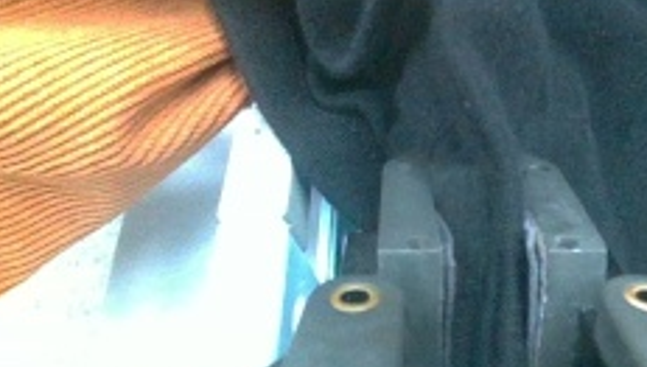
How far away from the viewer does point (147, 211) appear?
214 millimetres

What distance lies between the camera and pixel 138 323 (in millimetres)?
193

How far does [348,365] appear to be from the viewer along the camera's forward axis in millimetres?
60

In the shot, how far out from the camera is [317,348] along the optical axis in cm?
6.3

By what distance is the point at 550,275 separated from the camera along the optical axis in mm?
72

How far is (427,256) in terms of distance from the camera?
0.245ft

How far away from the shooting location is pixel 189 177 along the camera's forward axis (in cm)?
21.8

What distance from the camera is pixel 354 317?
6.7 centimetres

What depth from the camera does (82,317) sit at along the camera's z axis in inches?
7.76
